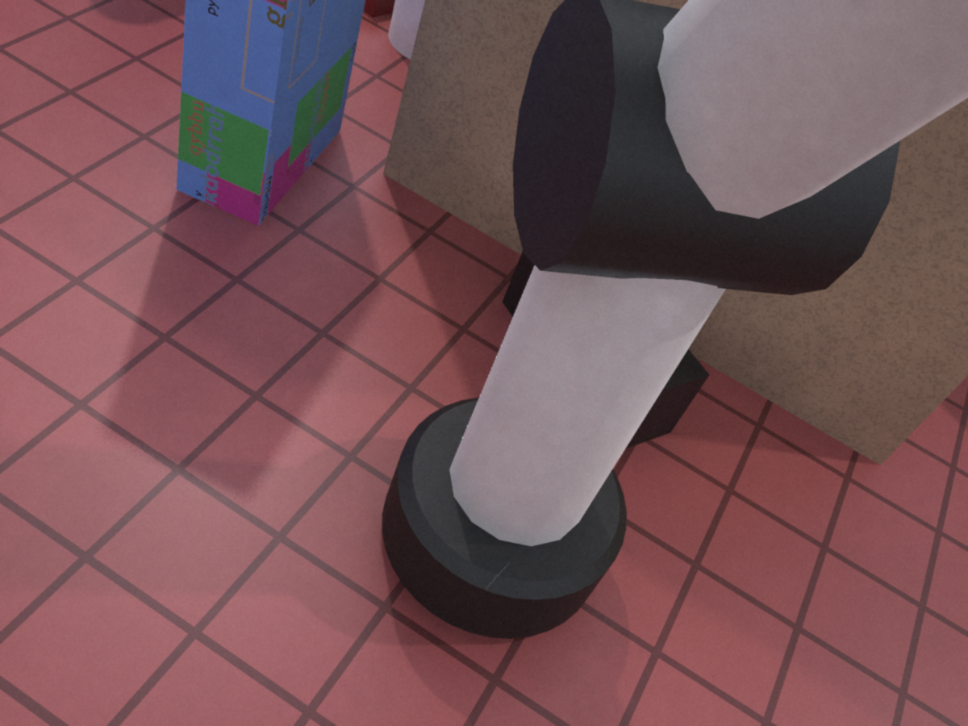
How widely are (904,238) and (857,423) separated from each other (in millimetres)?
91

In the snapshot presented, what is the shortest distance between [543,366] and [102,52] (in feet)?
1.072

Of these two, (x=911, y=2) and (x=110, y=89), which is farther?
(x=110, y=89)

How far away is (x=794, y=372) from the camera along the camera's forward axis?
16.45 inches

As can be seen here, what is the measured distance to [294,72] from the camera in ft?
1.244

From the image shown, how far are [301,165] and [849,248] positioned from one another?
0.938 feet

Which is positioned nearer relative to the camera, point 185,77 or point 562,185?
point 562,185

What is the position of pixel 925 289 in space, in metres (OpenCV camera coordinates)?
(0.166, -0.027, 0.368)

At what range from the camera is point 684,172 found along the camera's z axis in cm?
19.2

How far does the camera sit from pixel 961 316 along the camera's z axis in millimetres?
368

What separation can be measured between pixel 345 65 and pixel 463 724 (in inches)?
11.26

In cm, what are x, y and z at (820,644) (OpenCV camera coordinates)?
(12.2, 10.2, 35.5)

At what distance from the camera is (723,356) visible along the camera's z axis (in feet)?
1.414

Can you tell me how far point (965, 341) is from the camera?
1.223 feet

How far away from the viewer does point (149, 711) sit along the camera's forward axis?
278 millimetres

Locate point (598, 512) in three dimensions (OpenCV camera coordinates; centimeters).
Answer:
(3.8, 4.9, 32.2)

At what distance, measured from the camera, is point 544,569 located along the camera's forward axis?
0.303 metres

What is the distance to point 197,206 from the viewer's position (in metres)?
0.417

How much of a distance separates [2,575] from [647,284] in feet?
0.688

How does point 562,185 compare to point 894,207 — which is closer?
point 562,185

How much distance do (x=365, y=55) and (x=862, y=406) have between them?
1.017ft

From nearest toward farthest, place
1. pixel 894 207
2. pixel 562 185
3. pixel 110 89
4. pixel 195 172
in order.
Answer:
pixel 562 185 < pixel 894 207 < pixel 195 172 < pixel 110 89

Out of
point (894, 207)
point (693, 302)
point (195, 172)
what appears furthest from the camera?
point (195, 172)
